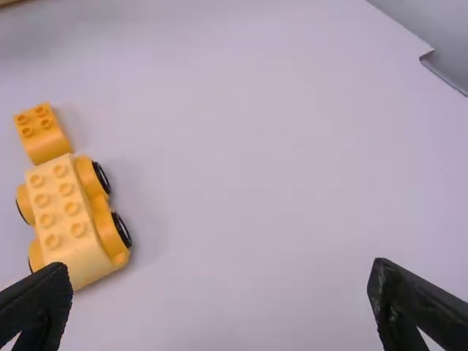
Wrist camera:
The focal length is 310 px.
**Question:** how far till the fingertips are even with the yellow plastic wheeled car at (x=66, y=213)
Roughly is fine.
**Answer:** About 4 in

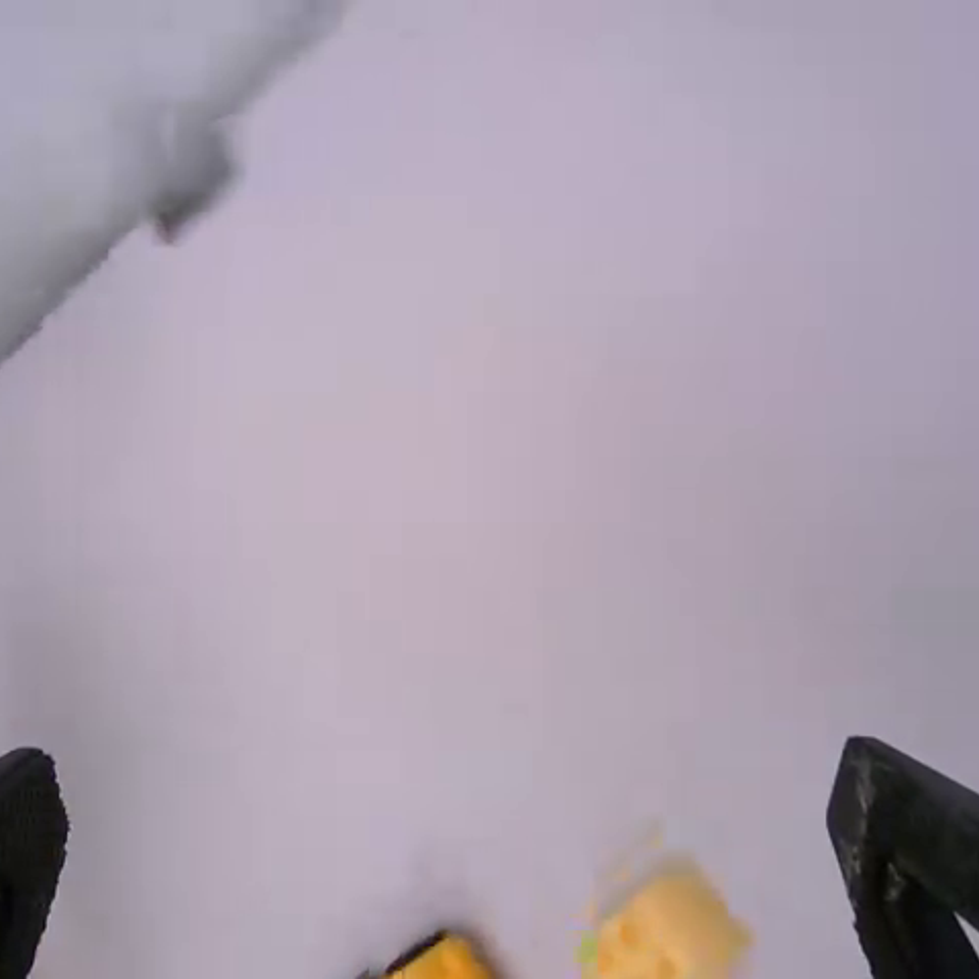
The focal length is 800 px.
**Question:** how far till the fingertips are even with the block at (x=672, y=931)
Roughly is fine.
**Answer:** About 4 in

